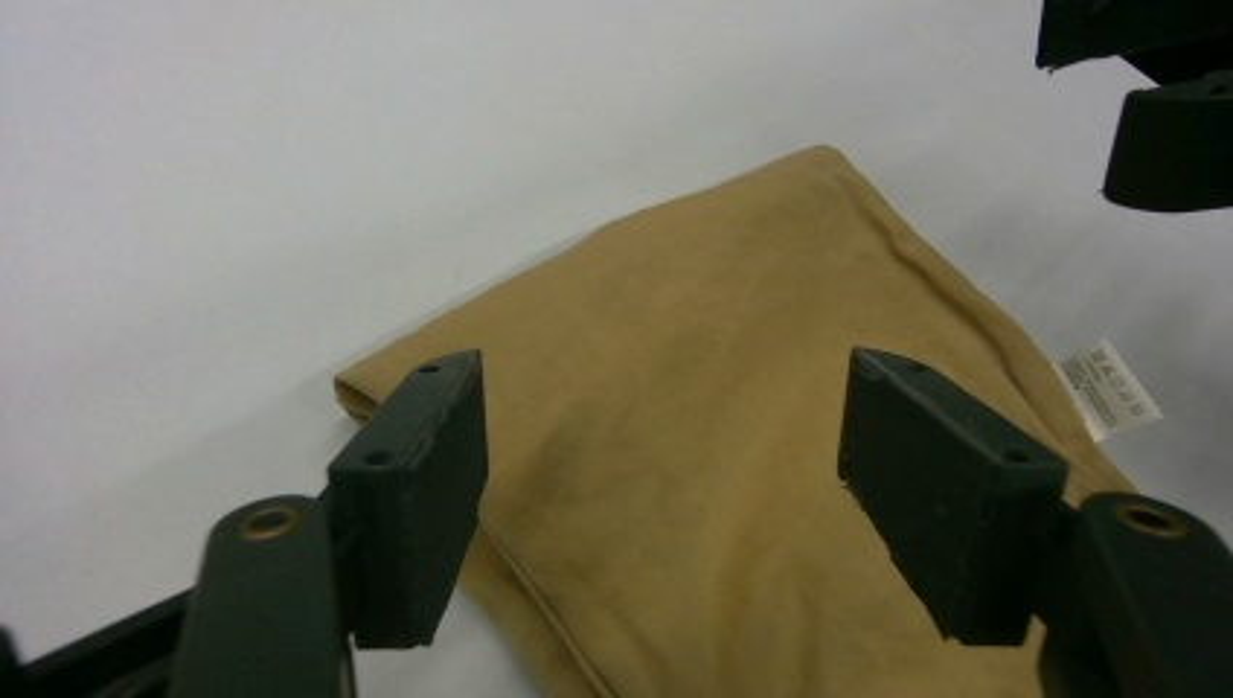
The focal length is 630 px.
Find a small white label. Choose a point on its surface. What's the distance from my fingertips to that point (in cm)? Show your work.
Where the fingertips would meet: at (670, 391), depth: about 11.4 cm
Small white label: at (1109, 391), depth: about 17.8 cm
Forward = object depth - fingertip depth = 17.8 - 11.4 = 6.4 cm
Right of the fingertips: about 13.1 cm
Down from the fingertips: about 0.4 cm
Total distance = sqrt(forward^2 + right^2 + down^2) = sqrt(6.4^2 + 13.1^2 + 0.4^2) = 14.6 cm
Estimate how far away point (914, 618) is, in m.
0.15
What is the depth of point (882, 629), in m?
0.14
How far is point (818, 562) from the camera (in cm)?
15.1
